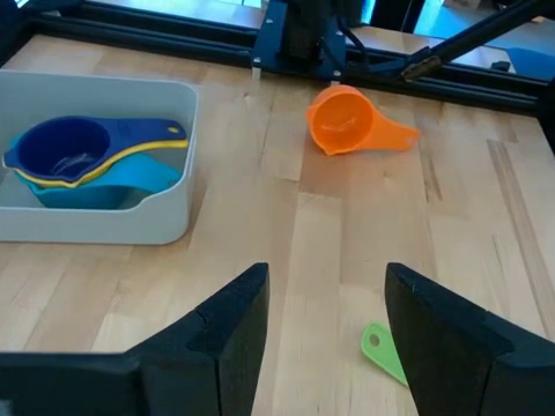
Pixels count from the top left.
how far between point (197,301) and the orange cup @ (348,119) approx 26.1 cm
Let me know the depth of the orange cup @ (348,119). That's 43.1 cm.
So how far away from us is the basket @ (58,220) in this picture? The camera is 30.3 cm from the basket @ (58,220).
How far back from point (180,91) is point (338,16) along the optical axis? Estimated 11.1 cm.
